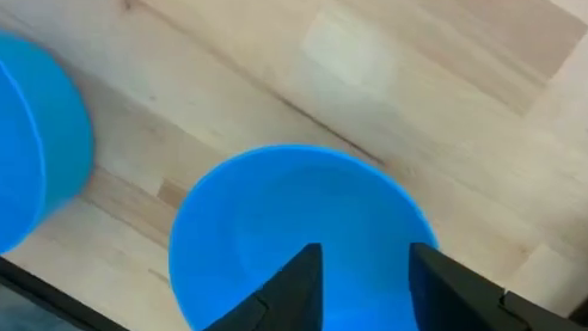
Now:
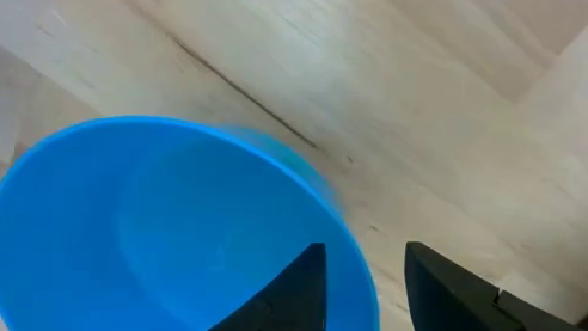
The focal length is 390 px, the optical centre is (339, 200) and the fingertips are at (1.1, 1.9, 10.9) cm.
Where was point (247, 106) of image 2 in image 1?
[331, 138]
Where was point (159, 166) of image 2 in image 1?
[269, 187]
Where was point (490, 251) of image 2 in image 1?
[522, 230]
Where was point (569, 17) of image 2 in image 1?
[554, 52]
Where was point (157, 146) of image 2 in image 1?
[269, 172]
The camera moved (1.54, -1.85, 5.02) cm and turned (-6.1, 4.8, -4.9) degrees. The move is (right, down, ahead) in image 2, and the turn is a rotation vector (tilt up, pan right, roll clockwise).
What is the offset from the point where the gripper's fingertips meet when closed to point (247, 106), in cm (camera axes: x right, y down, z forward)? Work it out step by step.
Same point in image 1: (331, 138)
Lens distortion: small
Without the rotation = (331, 138) rotated by (6.1, -4.8, 4.9) degrees = (305, 92)
Shift in x = 305 - 247 = 58 px
Pixels from centre = 305 - 339 = -34 px
Depth = (focal length × move right - pixels from centre × move ahead) / shift = (390 × 1.54 - (-34) × 5.02) / 58 = (600.6 - (-170.68)) / 58 = 771.28 / 58 = 13.3 cm
Right of the camera = (x - centre x) × depth / focal length = (247 - 339) × 13.3 / 390 = -3.1 cm
Down from the camera = (y - centre y) × depth / focal length = (106 - 200) × 13.3 / 390 = -3.2 cm
From the fingertips = (right, down, depth) - fingertips = (-3.1, -3.2, 13.3) - (1.1, 1.9, 10.9) = (-4.2, -5.1, 2.4) cm
Between the fingers? no
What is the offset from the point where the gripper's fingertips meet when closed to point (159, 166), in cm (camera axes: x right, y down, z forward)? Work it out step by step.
Same point in image 1: (269, 187)
Lens distortion: small
Without the rotation = (269, 187) rotated by (6.1, -4.8, 4.9) degrees = (237, 137)
Shift in x = 237 - 159 = 78 px
Pixels from centre = 237 - 339 = -102 px
Depth = (focal length × move right - pixels from centre × move ahead) / shift = (390 × 1.54 - (-102) × 5.02) / 78 = (600.6 - (-512.04)) / 78 = 1112.64 / 78 = 14.3 cm
Right of the camera = (x - centre x) × depth / focal length = (159 - 339) × 14.3 / 390 = -6.6 cm
Down from the camera = (y - centre y) × depth / focal length = (166 - 200) × 14.3 / 390 = -1.2 cm
From the fingertips = (right, down, depth) - fingertips = (-6.6, -1.2, 14.3) - (1.1, 1.9, 10.9) = (-7.7, -3.1, 3.4) cm
Between the fingers? no
